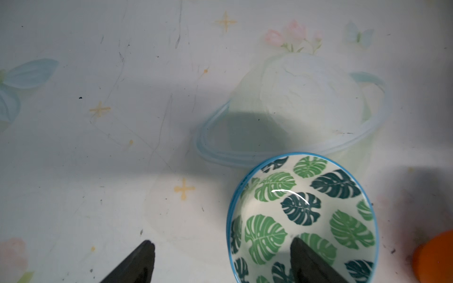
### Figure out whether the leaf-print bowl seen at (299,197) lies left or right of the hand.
For the leaf-print bowl seen at (299,197), it's right.

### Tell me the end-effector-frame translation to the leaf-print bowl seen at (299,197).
You'd move 84 mm to the right, 34 mm down and 69 mm forward.

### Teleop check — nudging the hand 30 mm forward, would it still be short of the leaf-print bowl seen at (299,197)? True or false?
True

